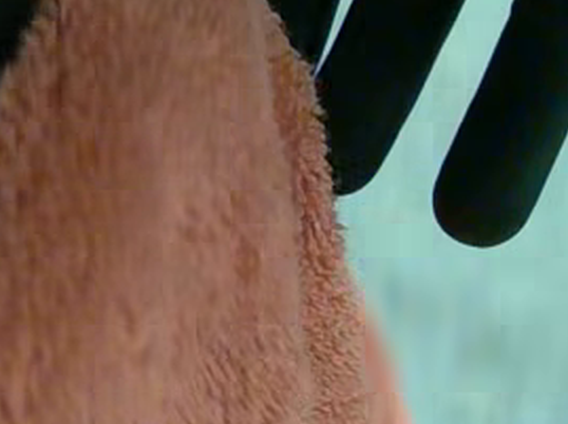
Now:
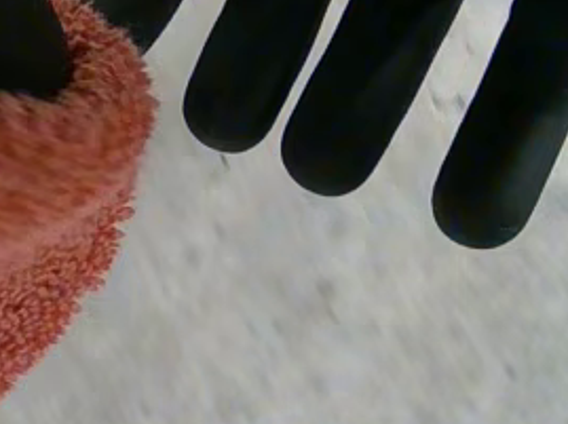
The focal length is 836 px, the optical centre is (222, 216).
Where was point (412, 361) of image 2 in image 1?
out of view
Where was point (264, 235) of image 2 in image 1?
out of view
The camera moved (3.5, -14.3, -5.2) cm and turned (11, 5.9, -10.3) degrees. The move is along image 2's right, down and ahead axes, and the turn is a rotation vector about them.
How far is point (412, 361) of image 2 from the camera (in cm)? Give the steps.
Match in image 1: out of view, so can't triangulate
Depth by eye ≈ 59.9 cm
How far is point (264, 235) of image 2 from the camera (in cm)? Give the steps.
Match in image 1: out of view, so can't triangulate
Depth by eye ≈ 63.1 cm
